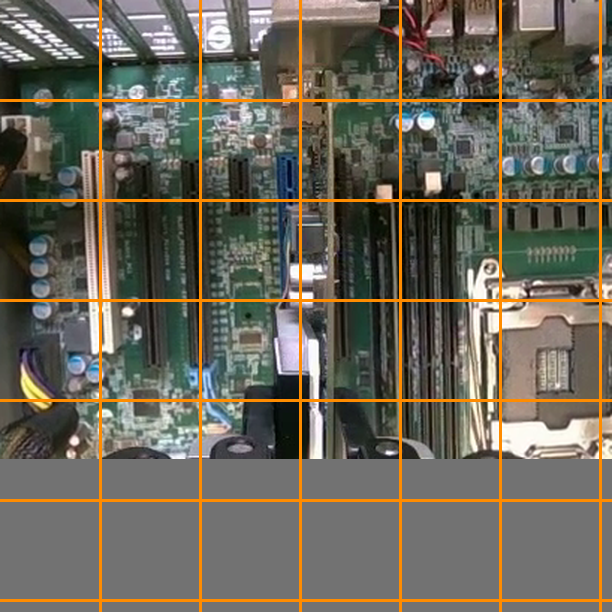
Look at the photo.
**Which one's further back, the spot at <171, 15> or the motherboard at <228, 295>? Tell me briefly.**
Farther: the motherboard at <228, 295>

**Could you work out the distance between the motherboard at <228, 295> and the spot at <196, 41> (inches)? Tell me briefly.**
Around 4.2 in.

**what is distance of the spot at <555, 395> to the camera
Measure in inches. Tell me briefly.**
Somewhere near 10.6 in.

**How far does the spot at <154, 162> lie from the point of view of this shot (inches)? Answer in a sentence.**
I'd estimate 9.9 in.

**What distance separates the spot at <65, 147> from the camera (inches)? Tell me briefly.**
9.7 in from the camera.

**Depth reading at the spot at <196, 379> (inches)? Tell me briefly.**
Depth: 10.0 in.

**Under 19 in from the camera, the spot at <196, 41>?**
Yes.

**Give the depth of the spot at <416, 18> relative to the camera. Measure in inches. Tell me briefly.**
9.5 in, roughly.

